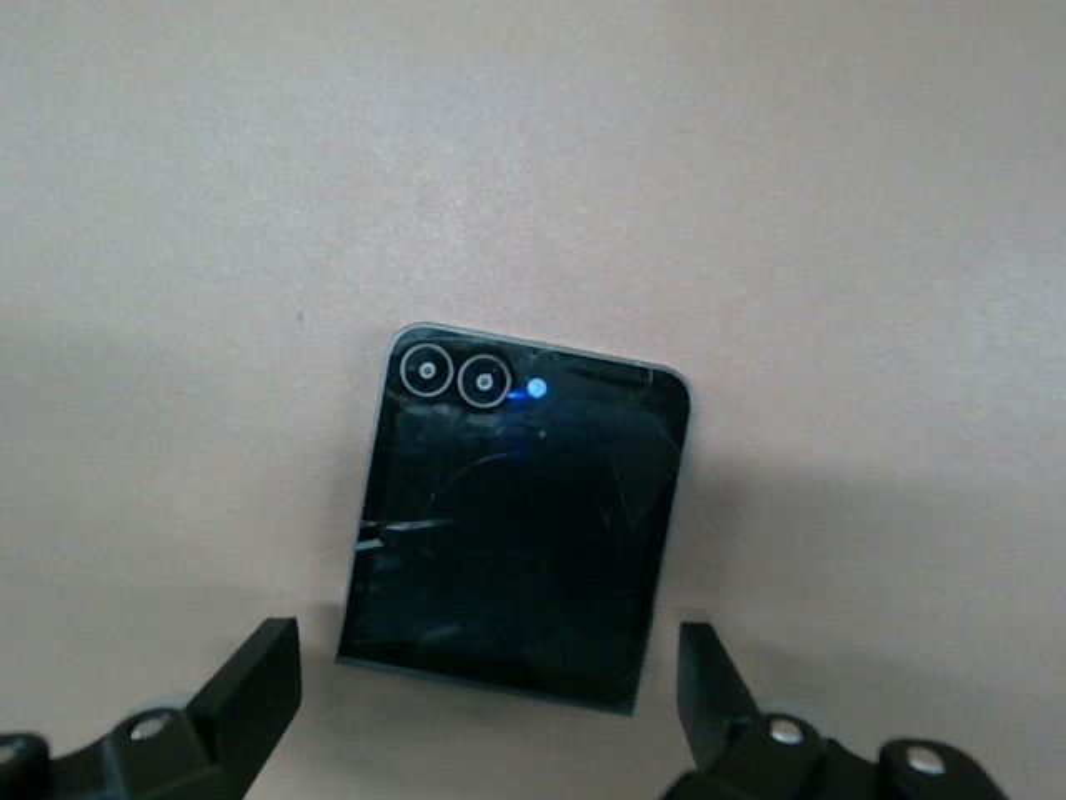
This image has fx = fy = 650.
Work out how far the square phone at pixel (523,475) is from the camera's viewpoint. ~15.5 centimeters
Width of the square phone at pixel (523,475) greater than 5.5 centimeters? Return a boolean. true
